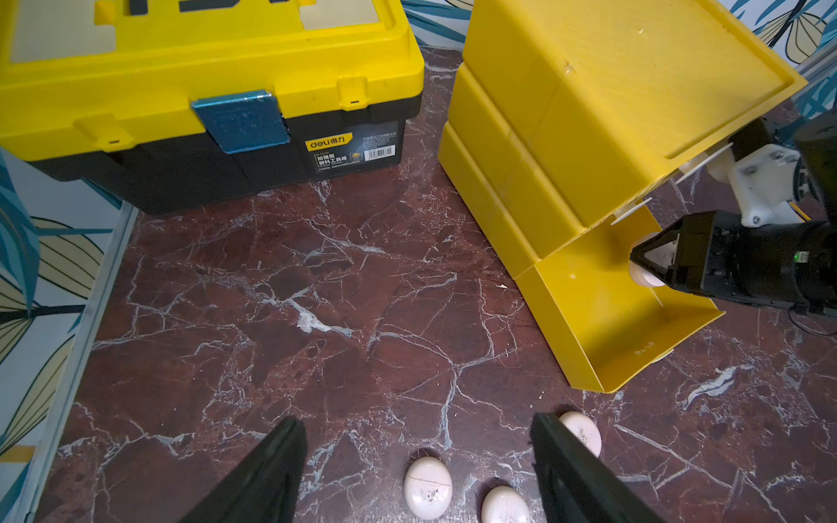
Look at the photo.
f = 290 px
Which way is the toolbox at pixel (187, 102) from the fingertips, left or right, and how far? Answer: To line the gripper up with the toolbox at pixel (187, 102), it needs to move 19.2 cm left.
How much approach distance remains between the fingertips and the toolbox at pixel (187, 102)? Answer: Along the tool axis, the toolbox at pixel (187, 102) sits beyond the tool tip by 21.0 cm.
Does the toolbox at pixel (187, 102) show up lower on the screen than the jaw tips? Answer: No.
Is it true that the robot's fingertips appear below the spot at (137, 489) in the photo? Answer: No.
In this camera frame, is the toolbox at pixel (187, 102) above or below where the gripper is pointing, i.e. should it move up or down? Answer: Aiming the end effector at the toolbox at pixel (187, 102) requires, in the camera image, a move up.
